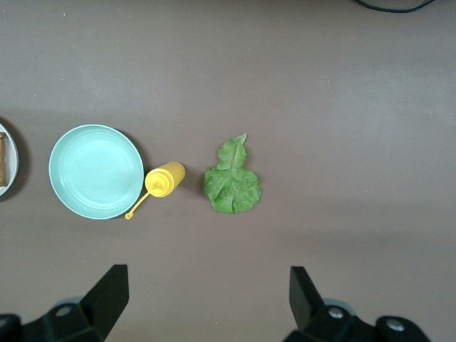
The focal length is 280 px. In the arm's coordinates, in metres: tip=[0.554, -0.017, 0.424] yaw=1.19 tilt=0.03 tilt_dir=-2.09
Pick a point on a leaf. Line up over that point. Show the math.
Leaf: at (231, 188)
Spot straight below the gripper: (228, 178)
Offset right in the image ≈ 0.007 m
Offset up in the image ≈ -0.021 m
Image right, in the arm's axes = (cos(yaw), sin(yaw)) = (cos(1.19), sin(1.19)) = (0.372, 0.928)
Image up, in the arm's axes = (-sin(yaw), cos(yaw)) = (-0.928, 0.372)
Move = offset right · image right + offset up · image up = 0.007 · (0.372, 0.928) + (-0.021) · (-0.928, 0.372) = (0.022, -0.001) m
New position = tip + move = (0.554, -0.017) + (0.022, -0.001) = (0.576, -0.018) m
Length of the move = √(0.022² + (-0.001)²) = 0.022 m
Lined up already (within 0.02 m)? 0.022 ≥ 0.02, so no
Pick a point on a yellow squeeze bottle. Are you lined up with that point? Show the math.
Yellow squeeze bottle: at (164, 178)
Spot straight below the gripper: (228, 178)
Offset right in the image ≈ -0.097 m
Offset up in the image ≈ 0.020 m
Image right, in the arm's axes = (cos(yaw), sin(yaw)) = (cos(1.19), sin(1.19)) = (0.372, 0.928)
Image up, in the arm's axes = (-sin(yaw), cos(yaw)) = (-0.928, 0.372)
Move = offset right · image right + offset up · image up = -0.097 · (0.372, 0.928) + 0.020 · (-0.928, 0.372) = (-0.055, -0.083) m
New position = tip + move = (0.554, -0.017) + (-0.055, -0.083) = (0.499, -0.100) m
Length of the move = √((-0.055)² + (-0.083)²) = 0.100 m
Lined up (within 0.02 m)? 0.100 ≥ 0.02, so no
